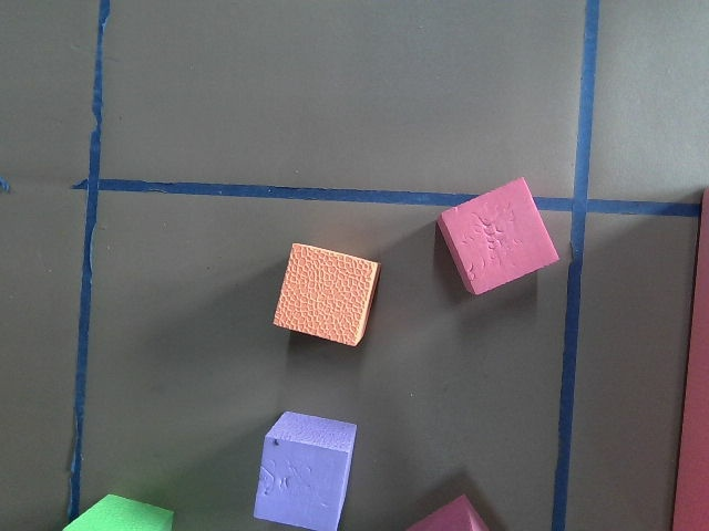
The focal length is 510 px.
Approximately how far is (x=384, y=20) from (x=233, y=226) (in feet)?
0.677

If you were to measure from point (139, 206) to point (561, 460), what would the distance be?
0.398 m

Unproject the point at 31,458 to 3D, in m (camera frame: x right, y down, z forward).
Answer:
(-0.282, 0.170, 0.444)

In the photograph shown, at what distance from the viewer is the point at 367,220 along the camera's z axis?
1.351 feet

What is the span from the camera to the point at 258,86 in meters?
0.421

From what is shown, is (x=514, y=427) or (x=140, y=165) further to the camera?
(x=140, y=165)

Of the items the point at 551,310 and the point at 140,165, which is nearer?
the point at 551,310

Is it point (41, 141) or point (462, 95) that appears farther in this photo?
point (41, 141)

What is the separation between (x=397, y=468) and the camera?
1.343 ft

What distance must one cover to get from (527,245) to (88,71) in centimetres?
38.8

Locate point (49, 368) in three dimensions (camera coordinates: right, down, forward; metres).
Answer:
(-0.265, 0.091, 0.442)

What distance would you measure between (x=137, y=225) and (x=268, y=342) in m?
0.149

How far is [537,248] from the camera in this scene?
1.121ft

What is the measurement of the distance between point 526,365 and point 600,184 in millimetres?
151

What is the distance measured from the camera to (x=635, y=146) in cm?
38.9

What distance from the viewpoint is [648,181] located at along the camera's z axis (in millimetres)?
388

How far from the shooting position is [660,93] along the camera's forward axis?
387mm

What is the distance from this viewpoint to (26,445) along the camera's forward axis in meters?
0.444

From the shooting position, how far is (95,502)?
43.7 cm

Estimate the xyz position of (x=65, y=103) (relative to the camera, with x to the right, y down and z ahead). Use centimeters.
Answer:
(-24.9, -13.8, 44.0)

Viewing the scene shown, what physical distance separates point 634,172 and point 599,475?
0.767 ft
